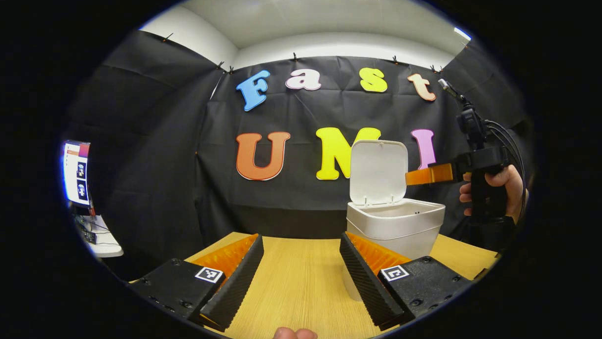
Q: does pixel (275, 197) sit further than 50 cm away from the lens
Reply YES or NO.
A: YES.
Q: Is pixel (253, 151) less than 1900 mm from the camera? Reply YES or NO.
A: YES.
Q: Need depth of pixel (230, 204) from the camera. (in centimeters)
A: 75.9 cm.
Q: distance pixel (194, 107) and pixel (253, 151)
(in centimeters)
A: 50.2 cm.
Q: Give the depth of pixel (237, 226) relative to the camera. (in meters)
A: 0.746 m.
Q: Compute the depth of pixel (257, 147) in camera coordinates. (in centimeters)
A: 81.7 cm.
